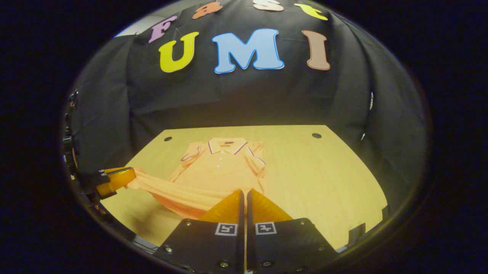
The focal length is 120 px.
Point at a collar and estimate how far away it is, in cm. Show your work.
Location: (236, 143)
Edge pixels: (208, 145), (243, 146)
Size in pixels = √((243 − 208)² + (146 − 145)²) = 35 px
Physical size ≈ 15.2 cm
Distance = focal length × physical size / size in pixels = 120 × 15.2 / 35 = 52.1 cm
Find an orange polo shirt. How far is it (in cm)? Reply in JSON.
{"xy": [222, 164], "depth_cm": 40.7}
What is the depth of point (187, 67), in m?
0.502
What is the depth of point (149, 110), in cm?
62.9
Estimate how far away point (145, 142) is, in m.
0.703
